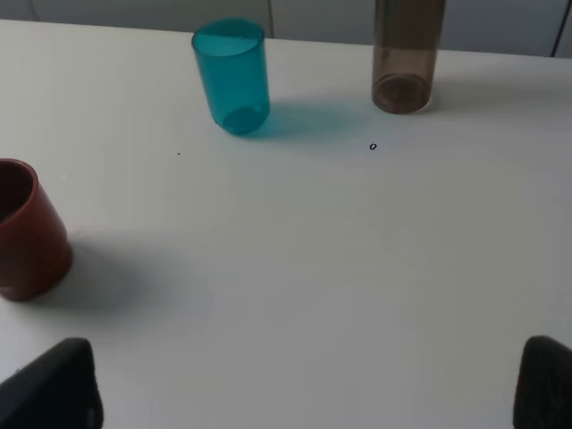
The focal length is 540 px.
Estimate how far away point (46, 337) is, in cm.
43.1
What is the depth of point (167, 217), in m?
0.504
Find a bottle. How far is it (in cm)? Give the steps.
Position in the image: (407, 24)
Opposite edges: (374, 54), (436, 57)
Span in the image = √((436 − 374)² + (57 − 54)²) = 62 px
Actual span ≈ 5.8 cm
Distance from the camera = focal length × actual span ÷ span in the image = 540 × 5.8 ÷ 62 = 50.5 cm
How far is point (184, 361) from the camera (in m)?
0.408
